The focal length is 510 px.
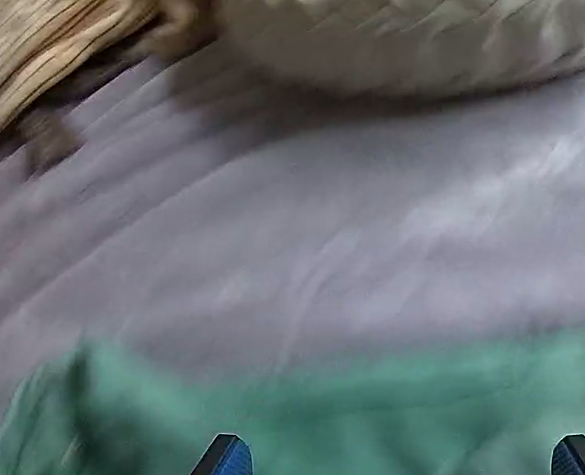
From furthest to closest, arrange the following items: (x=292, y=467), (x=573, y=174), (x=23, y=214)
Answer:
(x=23, y=214) → (x=573, y=174) → (x=292, y=467)

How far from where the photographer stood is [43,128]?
0.431 metres

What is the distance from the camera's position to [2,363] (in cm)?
26.7

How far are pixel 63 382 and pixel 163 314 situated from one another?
0.061 m

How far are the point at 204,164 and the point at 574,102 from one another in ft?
0.764

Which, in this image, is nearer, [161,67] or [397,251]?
[397,251]

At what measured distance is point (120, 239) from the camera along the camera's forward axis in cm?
30.4

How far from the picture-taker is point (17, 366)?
26.2 centimetres

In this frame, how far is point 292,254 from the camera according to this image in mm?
247

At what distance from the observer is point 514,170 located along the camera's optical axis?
9.44 inches

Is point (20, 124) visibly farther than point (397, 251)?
Yes

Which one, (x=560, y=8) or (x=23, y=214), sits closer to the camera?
(x=560, y=8)

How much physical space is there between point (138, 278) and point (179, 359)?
6.9cm

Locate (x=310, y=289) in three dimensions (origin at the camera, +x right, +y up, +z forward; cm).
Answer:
(0.8, -2.3, 22.7)

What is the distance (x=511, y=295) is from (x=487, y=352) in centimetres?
3.1

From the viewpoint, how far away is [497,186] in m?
0.236

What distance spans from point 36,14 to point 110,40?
0.301 feet

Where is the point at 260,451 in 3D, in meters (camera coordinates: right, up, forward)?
(-0.014, -0.076, 0.171)

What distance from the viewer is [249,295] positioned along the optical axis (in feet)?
0.770

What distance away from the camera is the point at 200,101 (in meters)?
0.382

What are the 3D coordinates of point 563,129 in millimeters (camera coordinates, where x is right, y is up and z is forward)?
(146, 64, 248)

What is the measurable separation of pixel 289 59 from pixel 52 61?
291mm

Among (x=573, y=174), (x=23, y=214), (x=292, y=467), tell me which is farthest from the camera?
(x=23, y=214)
